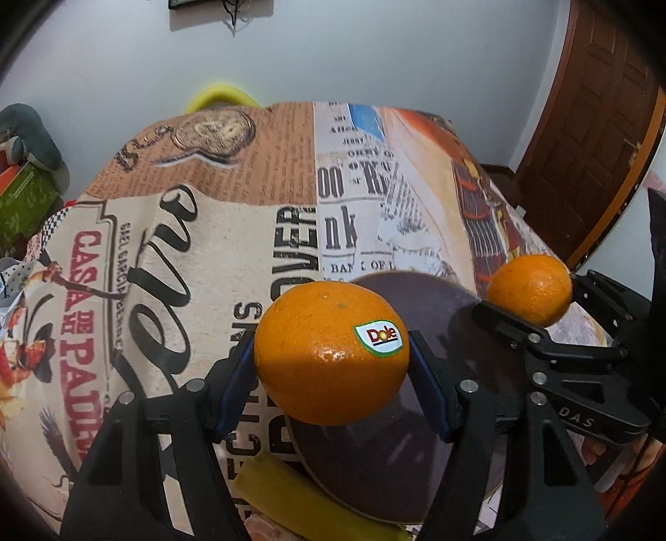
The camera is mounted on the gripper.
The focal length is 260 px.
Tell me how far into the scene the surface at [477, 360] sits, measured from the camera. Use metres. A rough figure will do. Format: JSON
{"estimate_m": 0.17}
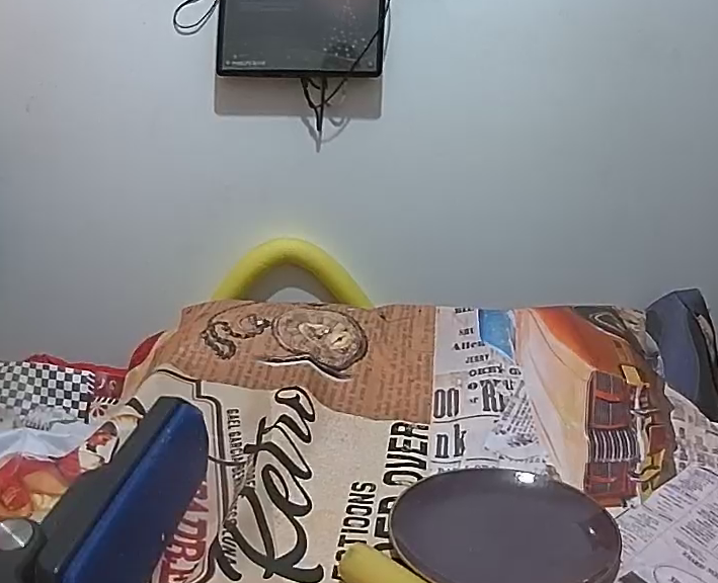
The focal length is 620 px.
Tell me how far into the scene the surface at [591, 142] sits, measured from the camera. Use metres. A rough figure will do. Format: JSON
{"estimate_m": 1.55}
